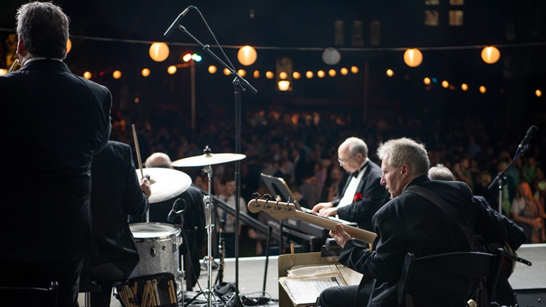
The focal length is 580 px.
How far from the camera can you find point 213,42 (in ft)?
53.0

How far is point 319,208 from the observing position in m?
4.96

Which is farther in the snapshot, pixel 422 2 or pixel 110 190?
pixel 422 2

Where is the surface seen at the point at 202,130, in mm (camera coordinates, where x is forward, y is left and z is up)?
(12697, 1544, 509)

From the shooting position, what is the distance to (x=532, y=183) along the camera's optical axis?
8075mm

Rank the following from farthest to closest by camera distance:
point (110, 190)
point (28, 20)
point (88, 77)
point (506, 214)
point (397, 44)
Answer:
1. point (397, 44)
2. point (88, 77)
3. point (506, 214)
4. point (110, 190)
5. point (28, 20)

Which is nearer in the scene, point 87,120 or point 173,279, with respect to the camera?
point 87,120

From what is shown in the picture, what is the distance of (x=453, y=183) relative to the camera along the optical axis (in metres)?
2.61

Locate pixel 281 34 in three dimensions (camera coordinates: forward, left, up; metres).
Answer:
(18.45, -0.28, 3.82)

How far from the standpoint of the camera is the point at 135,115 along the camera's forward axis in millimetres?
16785

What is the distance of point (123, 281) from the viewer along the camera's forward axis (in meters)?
3.12

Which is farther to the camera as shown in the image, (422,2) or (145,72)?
(422,2)

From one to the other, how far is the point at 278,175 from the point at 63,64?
20.8 feet

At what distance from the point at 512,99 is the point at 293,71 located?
38.7 feet

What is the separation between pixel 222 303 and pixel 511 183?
15.5ft

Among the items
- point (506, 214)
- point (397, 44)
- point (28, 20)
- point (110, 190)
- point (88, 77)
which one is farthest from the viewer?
point (397, 44)

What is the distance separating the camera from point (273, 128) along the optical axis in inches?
587

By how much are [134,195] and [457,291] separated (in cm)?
163

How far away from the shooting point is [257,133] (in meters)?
13.6

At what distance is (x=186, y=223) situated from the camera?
4.68 metres

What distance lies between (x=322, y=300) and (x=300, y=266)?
2.46 feet

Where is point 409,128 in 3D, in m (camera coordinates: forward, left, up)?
(15.99, -3.79, 0.70)

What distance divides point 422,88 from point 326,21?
644 centimetres
